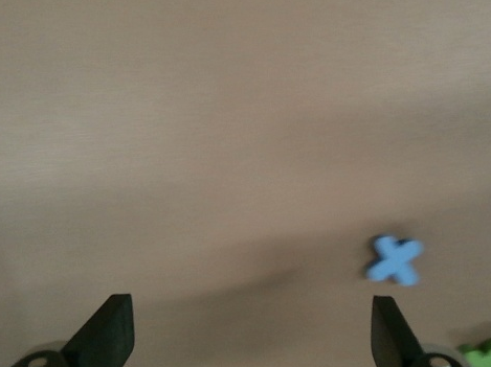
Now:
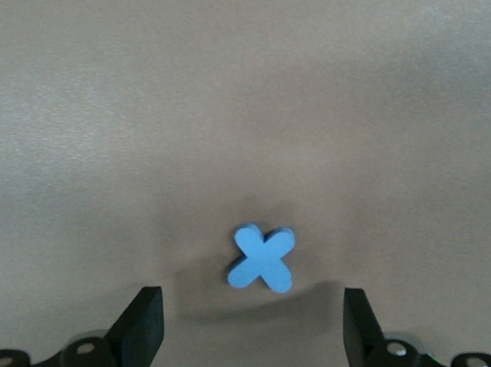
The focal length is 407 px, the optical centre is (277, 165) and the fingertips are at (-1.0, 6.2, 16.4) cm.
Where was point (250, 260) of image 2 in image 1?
[387, 261]
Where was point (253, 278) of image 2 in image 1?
[387, 274]
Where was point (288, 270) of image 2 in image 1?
[413, 269]
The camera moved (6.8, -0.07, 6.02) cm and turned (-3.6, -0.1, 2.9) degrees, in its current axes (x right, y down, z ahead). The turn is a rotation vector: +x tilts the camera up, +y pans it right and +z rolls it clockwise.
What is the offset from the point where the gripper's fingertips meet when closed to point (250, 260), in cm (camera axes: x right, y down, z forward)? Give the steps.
Same point in image 1: (387, 261)
Lens distortion: small
Without the rotation = (387, 261) rotated by (3.6, 0.1, -2.9) degrees = (390, 229)
Shift in x = 390 − 250 = 140 px
Pixels from centre = 390 − 277 = 113 px
Depth = (focal length × move right − pixels from centre × move ahead) ÷ shift = (407 × 6.8 − 113 × 6.02) ÷ 140 = (2767.6 − 680.26) ÷ 140 = 2087.34 ÷ 140 = 14.9 cm
Right of the camera = (x − centre x) × depth ÷ focal length = (250 − 277) × 14.9 ÷ 407 = -1.0 cm
Down from the camera = (y − centre y) × depth ÷ focal length = (260 − 165) × 14.9 ÷ 407 = 3.5 cm
Offset = (right, down, depth) − fingertips = (-1.0, 3.5, 14.9) − (-1.0, 6.2, 16.4) = (0.0, -2.7, -1.5) cm
If I closed now, would that point be between the fingertips? no
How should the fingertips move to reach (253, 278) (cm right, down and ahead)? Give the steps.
Same point in image 1: (387, 274)
Lens distortion: small
Without the rotation = (387, 274) rotated by (3.6, 0.1, -2.9) degrees = (391, 241)
Shift in x = 391 − 253 = 138 px
Pixels from centre = 391 − 277 = 114 px
Depth = (focal length × move right − pixels from centre × move ahead) ÷ shift = (407 × 6.8 − 114 × 6.02) ÷ 138 = (2767.6 − 686.28) ÷ 138 = 2081.32 ÷ 138 = 15.1 cm
Right of the camera = (x − centre x) × depth ÷ focal length = (253 − 277) × 15.1 ÷ 407 = -0.9 cm
Down from the camera = (y − centre y) × depth ÷ focal length = (278 − 165) × 15.1 ÷ 407 = 4.2 cm
Offset = (right, down, depth) − fingertips = (-0.9, 4.2, 15.1) − (-1.0, 6.2, 16.4) = (0.1, -2.0, -1.3) cm
If I closed now, would that point be between the fingertips? no
